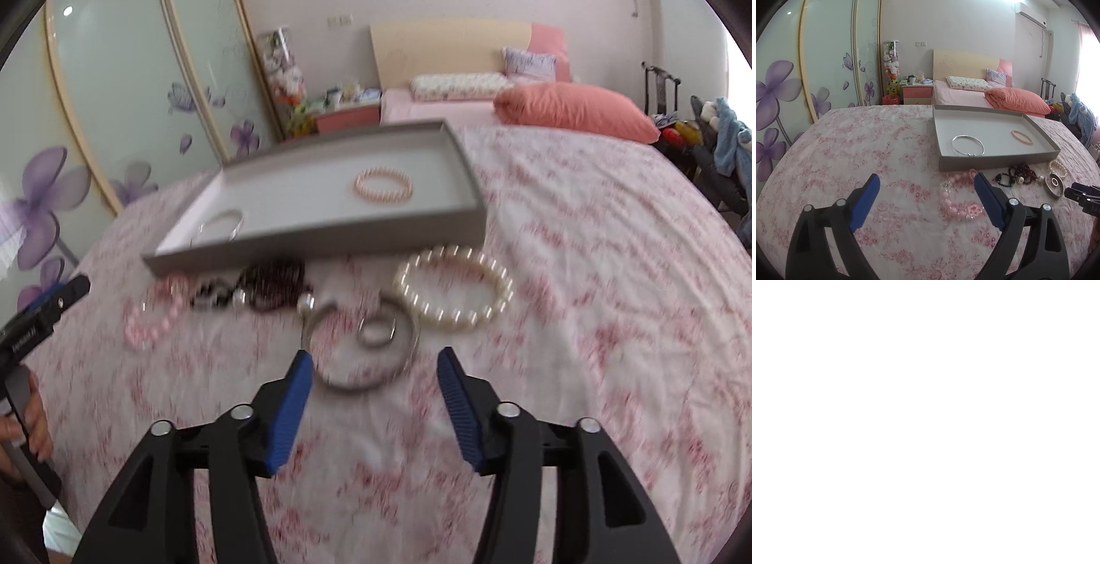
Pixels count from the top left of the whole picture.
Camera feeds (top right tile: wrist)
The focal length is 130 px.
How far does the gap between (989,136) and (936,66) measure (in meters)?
1.967

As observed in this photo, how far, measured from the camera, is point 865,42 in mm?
1203

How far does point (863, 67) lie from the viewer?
1311 millimetres

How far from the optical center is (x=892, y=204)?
162mm

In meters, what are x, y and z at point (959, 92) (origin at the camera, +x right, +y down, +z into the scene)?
(0.404, -0.597, 1.554)

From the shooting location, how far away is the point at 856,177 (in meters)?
0.193

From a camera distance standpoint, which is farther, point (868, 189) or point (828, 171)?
point (828, 171)

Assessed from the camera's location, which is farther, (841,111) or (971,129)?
(841,111)

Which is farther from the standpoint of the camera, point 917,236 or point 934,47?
point 934,47

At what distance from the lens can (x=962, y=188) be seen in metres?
0.186

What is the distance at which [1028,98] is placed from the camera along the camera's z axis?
1013 mm

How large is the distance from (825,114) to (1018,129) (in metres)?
0.688

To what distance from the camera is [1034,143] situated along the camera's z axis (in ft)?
0.915

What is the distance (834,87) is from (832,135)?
3.019ft

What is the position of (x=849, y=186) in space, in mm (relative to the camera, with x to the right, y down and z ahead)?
(-126, 73, 178)

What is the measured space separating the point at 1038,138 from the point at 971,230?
340 millimetres

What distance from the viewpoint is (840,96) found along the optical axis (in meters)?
0.991

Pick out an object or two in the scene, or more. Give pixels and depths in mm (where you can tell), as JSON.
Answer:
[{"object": "grey tray", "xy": [996, 158], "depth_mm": 196}, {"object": "floral cloth", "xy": [863, 151], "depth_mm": 247}, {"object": "white pearl bracelet", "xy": [1058, 169]}, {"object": "pink bead bracelet", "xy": [1022, 138]}, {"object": "nightstand", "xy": [917, 93], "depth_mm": 1866}, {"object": "flowered sliding wardrobe", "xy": [810, 65]}]
